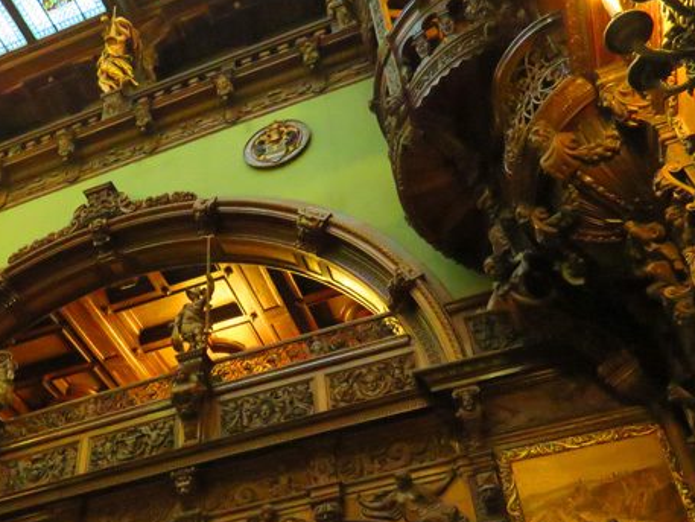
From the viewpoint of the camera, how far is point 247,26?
13.8 meters

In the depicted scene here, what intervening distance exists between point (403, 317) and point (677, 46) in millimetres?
4569

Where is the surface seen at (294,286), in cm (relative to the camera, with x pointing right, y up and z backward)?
(-75, -36, -1153)

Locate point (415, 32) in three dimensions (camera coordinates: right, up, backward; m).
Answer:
(0.59, 2.02, -7.63)

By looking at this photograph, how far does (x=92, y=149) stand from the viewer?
11.3m

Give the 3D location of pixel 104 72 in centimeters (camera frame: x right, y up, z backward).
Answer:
(-355, 275, -1194)

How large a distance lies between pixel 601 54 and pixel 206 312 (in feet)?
15.6

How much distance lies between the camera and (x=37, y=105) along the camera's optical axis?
45.6 ft

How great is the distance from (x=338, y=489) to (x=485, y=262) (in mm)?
2152

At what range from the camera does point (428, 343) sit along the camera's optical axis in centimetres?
758

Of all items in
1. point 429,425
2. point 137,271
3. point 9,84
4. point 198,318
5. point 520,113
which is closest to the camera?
point 520,113

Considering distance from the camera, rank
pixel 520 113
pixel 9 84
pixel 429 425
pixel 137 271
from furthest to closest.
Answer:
pixel 9 84
pixel 137 271
pixel 429 425
pixel 520 113

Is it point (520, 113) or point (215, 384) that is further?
point (215, 384)

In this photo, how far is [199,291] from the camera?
9.26 meters

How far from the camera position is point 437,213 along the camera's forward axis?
7819 millimetres

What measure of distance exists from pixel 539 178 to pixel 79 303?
7386mm

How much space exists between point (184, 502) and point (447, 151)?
3.80m

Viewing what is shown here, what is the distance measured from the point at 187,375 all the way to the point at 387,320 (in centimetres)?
198

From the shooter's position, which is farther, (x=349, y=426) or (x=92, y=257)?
(x=92, y=257)

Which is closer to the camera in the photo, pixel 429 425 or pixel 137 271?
pixel 429 425

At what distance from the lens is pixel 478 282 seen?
782cm

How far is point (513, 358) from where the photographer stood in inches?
268

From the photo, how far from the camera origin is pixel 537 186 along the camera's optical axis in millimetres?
5827
